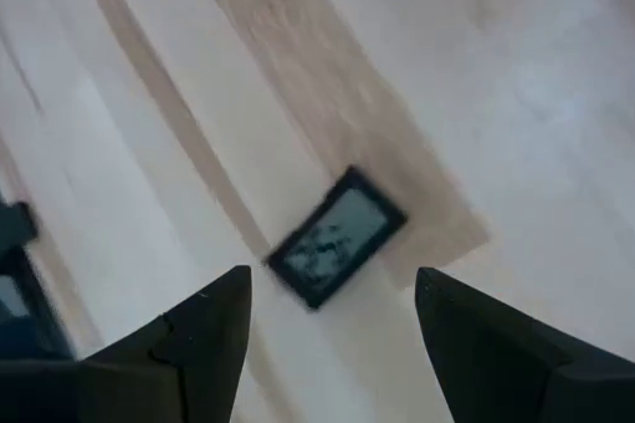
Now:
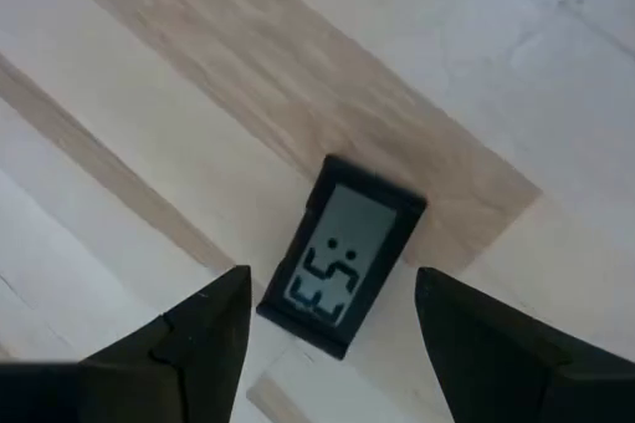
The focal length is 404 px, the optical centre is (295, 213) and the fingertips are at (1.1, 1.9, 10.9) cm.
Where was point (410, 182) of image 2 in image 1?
[401, 204]
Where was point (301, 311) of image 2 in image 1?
[293, 272]
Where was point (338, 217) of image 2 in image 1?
[344, 211]
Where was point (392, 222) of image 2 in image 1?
[380, 225]
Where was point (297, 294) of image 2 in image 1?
[295, 258]
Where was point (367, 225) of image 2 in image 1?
[362, 223]
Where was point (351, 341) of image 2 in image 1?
[322, 302]
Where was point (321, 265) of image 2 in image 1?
[320, 241]
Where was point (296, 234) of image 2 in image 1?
[310, 214]
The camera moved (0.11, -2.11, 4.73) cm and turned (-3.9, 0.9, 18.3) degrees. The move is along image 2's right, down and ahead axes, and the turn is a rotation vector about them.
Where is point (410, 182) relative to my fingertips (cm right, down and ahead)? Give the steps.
In image 1: (401, 204)
Lens distortion: small
Without the rotation = (401, 204) rotated by (3.9, -0.9, -18.3) degrees = (382, 145)
Shift in y = 145 - 182 = -37 px
Pixels from centre = 145 - 213 = -68 px
Depth = (focal length * move down - pixels from centre * move ahead) / shift = (404 * (-2.11) - (-68) * 4.73) / (-37) = (-852.44 - (-321.64)) / (-37) = -530.8 / (-37) = 14.3 cm
Right of the camera = (x - centre x) * depth / focal length = (410 - 295) * 14.3 / 404 = 4.1 cm
Down from the camera = (y - centre y) * depth / focal length = (182 - 213) * 14.3 / 404 = -1.1 cm
From the fingertips = (right, down, depth) - fingertips = (4.1, -1.1, 14.3) - (1.1, 1.9, 10.9) = (3.0, -3.0, 3.4) cm
Is that point where the fingertips would close? no
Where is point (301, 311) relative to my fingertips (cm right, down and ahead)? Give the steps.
In image 1: (293, 272)
Lens distortion: small
Without the rotation = (293, 272) rotated by (3.9, -0.9, -18.3) degrees = (301, 243)
Shift in y = 243 - 311 = -68 px
Pixels from centre = 243 - 213 = 30 px
Depth = (focal length * move down - pixels from centre * move ahead) / shift = (404 * (-2.11) - 30 * 4.73) / (-68) = (-852.44 - 141.9) / (-68) = -994.34 / (-68) = 14.6 cm
Right of the camera = (x - centre x) * depth / focal length = (301 - 295) * 14.6 / 404 = 0.2 cm
Down from the camera = (y - centre y) * depth / focal length = (311 - 213) * 14.6 / 404 = 3.5 cm
From the fingertips = (right, down, depth) - fingertips = (0.2, 3.5, 14.6) - (1.1, 1.9, 10.9) = (-0.9, 1.6, 3.7) cm
Is that point where the fingertips would close? no
